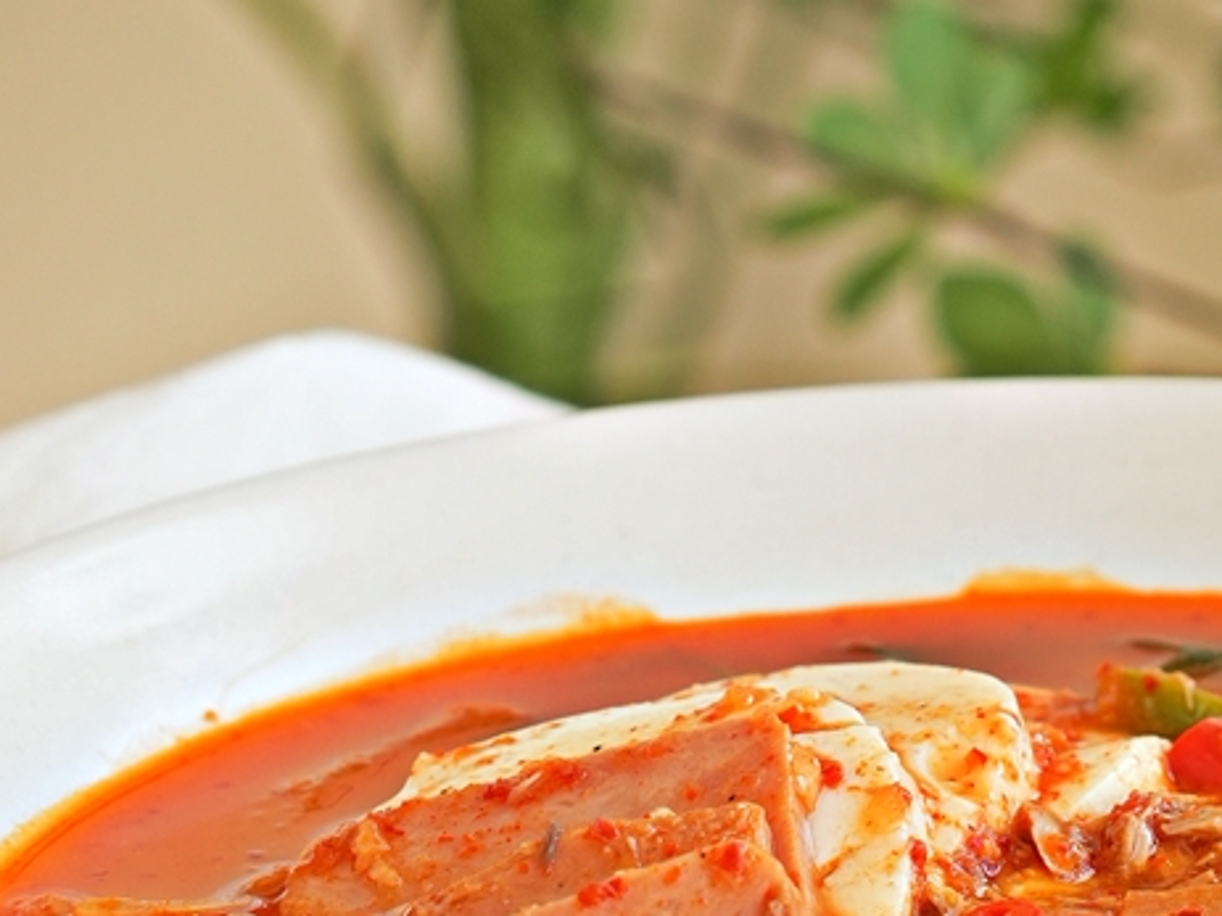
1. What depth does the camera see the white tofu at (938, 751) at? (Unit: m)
Close to 0.491 metres.
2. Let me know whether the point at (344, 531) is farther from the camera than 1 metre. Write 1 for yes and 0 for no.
0
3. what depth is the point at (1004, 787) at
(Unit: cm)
Approximately 48.9 centimetres.
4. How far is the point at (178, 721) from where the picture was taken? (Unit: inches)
It's about 20.7 inches away.
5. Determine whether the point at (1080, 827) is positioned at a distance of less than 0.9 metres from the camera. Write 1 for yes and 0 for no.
1
